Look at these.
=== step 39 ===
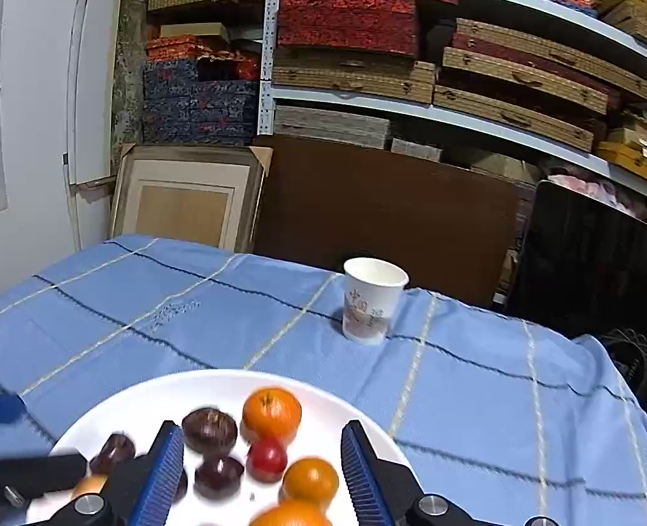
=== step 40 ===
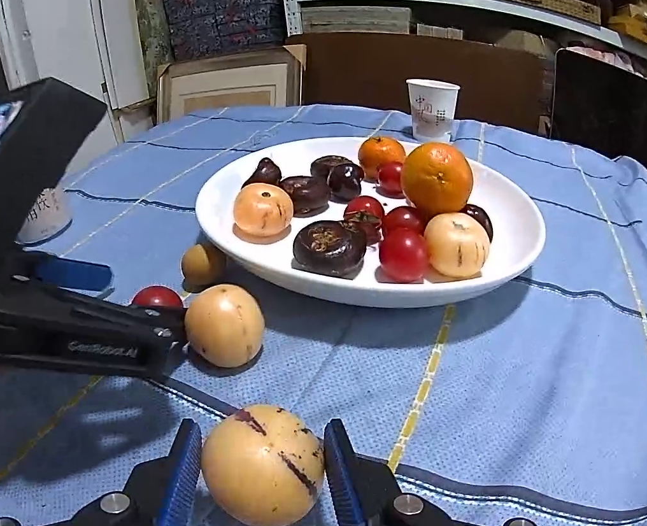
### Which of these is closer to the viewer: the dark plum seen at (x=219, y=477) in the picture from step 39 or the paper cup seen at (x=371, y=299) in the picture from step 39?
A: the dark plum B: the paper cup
A

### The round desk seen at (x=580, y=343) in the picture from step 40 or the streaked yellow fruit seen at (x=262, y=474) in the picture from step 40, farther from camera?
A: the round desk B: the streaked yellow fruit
A

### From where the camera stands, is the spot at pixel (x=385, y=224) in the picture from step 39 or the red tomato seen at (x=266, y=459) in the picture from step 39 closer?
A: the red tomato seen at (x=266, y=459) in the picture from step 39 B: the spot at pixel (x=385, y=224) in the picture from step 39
A

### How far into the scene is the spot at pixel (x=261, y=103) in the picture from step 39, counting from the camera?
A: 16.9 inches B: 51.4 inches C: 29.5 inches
B

